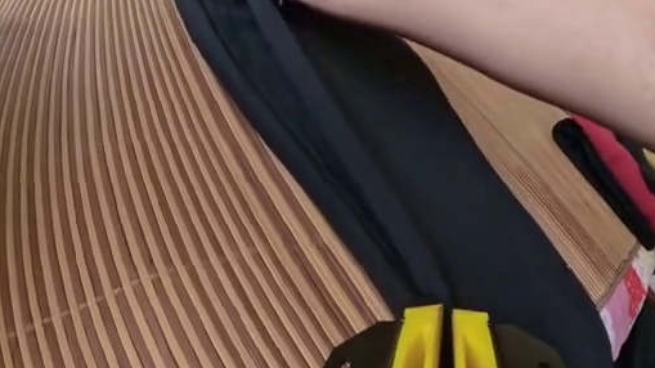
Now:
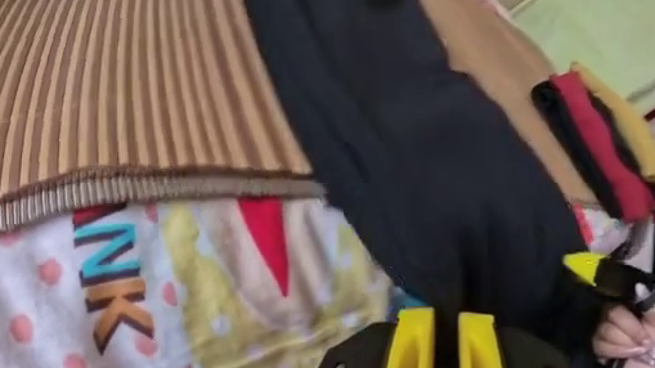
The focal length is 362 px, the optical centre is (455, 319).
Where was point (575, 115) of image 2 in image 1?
[602, 153]
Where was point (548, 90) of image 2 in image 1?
[570, 129]
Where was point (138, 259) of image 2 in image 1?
out of view
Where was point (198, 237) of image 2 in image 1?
out of view
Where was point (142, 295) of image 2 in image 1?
out of view
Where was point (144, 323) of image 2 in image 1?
out of view
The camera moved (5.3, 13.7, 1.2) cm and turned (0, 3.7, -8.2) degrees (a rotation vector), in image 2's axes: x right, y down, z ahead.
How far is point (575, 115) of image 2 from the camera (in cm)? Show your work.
In image 1: (602, 153)
Lens distortion: too large to triangulate
Depth ≈ 70.8 cm
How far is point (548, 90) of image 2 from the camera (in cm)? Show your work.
In image 1: (570, 129)
Lens distortion: too large to triangulate
Depth ≈ 72.3 cm
